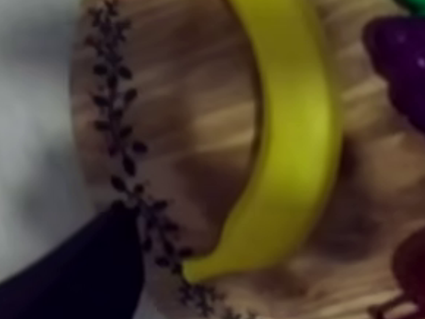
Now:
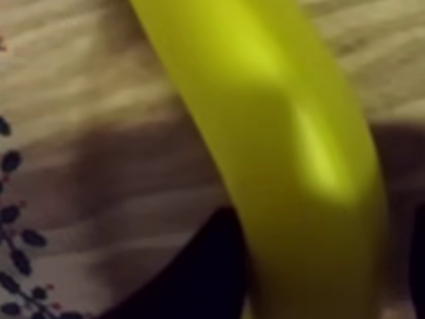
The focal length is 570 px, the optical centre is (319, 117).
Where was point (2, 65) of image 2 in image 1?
[129, 37]
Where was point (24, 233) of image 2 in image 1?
[133, 144]
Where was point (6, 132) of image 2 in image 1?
[129, 77]
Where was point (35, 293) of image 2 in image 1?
[136, 189]
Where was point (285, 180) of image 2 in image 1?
[296, 53]
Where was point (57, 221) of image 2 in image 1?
[157, 133]
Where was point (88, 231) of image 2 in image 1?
[176, 139]
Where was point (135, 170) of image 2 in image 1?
[206, 96]
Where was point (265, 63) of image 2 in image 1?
[283, 0]
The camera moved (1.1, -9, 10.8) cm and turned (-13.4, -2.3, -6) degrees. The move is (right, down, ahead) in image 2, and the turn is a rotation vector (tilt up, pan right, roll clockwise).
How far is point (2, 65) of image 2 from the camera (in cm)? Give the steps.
In image 1: (129, 37)
Lens distortion: too large to triangulate
Estimated depth ~ 12.9 cm
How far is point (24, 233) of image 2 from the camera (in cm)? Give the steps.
In image 1: (133, 144)
Lens distortion: too large to triangulate
Estimated depth ~ 14.6 cm
